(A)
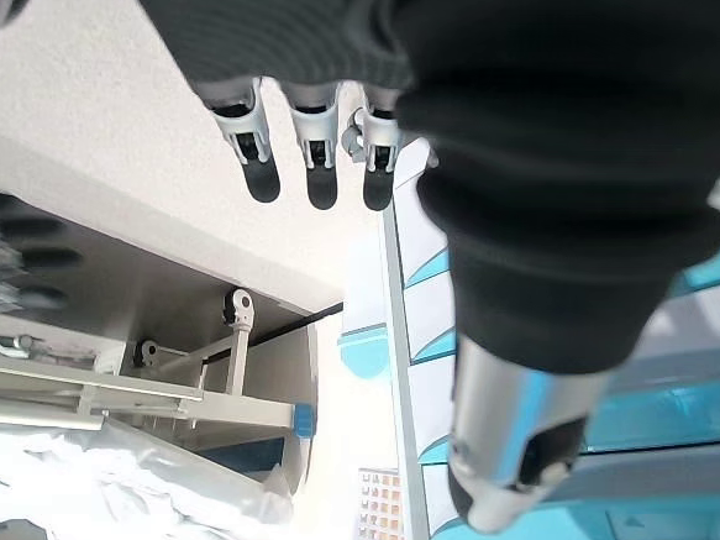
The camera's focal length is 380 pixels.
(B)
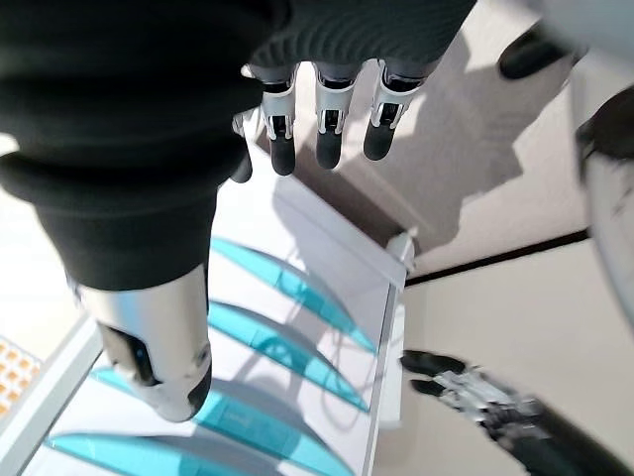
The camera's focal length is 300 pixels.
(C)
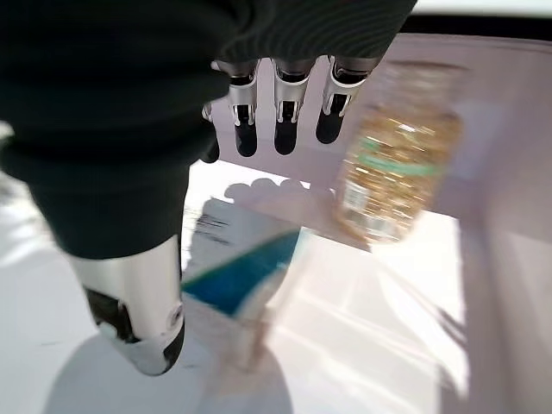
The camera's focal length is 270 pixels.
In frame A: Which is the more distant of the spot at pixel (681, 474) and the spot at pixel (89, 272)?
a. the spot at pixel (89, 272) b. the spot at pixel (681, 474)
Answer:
a.
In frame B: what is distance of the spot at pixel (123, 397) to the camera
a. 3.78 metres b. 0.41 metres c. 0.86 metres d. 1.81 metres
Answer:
b.
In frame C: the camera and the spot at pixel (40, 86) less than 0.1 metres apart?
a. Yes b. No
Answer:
a.
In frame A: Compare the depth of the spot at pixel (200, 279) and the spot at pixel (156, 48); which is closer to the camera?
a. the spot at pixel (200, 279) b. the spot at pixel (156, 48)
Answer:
b.
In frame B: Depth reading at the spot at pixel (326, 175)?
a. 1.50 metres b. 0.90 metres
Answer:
b.
